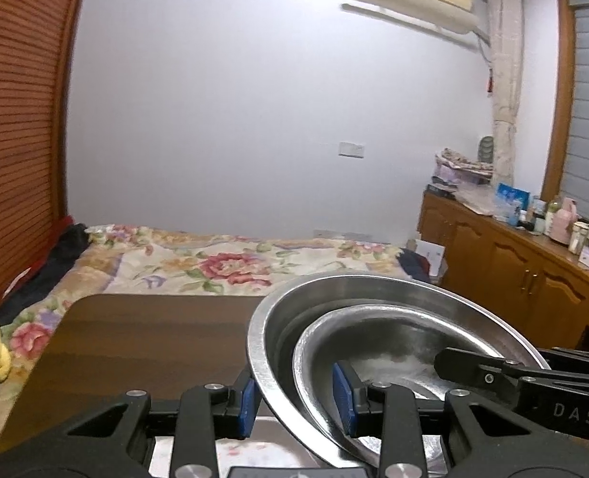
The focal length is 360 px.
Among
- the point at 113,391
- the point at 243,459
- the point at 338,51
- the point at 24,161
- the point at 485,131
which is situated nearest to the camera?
the point at 243,459

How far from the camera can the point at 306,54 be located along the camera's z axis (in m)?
2.020

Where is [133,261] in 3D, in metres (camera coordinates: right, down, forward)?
(-0.583, 0.068, 1.196)

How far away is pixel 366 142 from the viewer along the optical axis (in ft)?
7.407

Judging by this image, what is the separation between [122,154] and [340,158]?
138.8 centimetres

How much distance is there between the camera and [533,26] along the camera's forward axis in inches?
65.63

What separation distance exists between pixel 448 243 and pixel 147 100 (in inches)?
80.96

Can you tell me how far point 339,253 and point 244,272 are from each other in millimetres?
471

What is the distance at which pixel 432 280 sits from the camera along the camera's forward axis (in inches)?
83.34

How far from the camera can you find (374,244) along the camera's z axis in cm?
168.0

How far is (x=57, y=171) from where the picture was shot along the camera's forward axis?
1.101 m

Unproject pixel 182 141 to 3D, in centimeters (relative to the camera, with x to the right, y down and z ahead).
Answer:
(-68.3, -61.3, 205.8)

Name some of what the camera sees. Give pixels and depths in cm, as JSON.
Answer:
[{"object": "floral cover", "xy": [221, 262], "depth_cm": 132.7}, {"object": "small bowl", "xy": [393, 333], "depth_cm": 20.9}, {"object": "large bowl", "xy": [393, 285], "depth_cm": 22.2}, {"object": "dark wooden table", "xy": [144, 338], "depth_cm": 39.8}]

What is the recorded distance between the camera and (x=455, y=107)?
7.391 ft

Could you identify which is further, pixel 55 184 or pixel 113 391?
pixel 55 184

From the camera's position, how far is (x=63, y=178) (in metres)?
1.156

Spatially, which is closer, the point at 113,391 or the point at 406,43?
the point at 113,391

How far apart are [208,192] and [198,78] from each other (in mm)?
727
